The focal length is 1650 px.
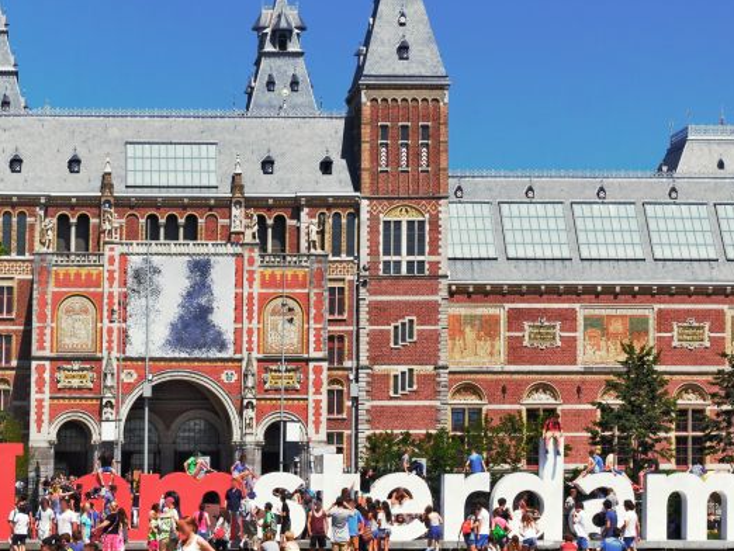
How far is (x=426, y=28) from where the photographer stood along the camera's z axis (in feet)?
254

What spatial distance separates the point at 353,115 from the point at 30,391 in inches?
794

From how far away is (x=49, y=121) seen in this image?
79464mm

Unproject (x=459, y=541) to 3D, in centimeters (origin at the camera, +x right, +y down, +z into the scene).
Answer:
(241, 697, 4283)

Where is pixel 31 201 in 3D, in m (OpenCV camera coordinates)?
(-15.31, -3.36, 75.87)

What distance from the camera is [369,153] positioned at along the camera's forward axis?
76061 millimetres

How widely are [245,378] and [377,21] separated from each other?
18377 millimetres

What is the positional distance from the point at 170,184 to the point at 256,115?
567 centimetres

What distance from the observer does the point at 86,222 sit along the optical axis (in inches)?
3015

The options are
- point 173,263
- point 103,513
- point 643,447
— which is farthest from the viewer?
point 173,263

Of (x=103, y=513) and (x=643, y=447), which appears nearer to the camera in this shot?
(x=103, y=513)

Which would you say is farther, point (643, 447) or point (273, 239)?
point (273, 239)

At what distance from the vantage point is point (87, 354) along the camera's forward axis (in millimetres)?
71565

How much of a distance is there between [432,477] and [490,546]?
30998mm

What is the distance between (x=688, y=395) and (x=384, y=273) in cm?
1567

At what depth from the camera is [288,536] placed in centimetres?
3142

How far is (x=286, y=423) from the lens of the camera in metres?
70.7

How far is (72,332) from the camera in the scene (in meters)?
71.9

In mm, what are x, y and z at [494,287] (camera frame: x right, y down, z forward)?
(5979, 561, 77288)

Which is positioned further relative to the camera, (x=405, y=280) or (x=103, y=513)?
(x=405, y=280)

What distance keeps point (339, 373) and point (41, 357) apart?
13.2 metres

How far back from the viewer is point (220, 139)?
260 ft

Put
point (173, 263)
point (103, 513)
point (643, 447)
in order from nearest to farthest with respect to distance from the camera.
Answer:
1. point (103, 513)
2. point (643, 447)
3. point (173, 263)
